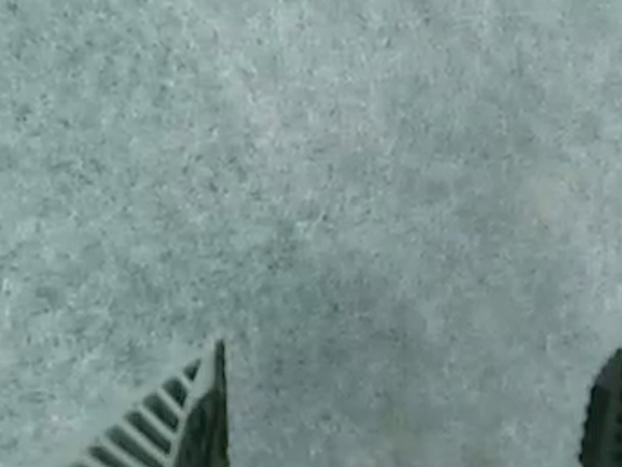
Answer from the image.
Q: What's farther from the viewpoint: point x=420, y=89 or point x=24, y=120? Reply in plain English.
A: I'd go with point x=420, y=89.
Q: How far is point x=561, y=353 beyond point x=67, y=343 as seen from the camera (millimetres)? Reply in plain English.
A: My estimate is 38mm.
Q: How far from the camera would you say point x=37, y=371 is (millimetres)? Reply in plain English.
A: Roughly 169mm.
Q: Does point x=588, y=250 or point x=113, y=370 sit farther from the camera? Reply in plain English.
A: Point x=588, y=250 is more distant.
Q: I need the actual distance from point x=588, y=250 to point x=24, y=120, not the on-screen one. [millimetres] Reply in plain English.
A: 138mm
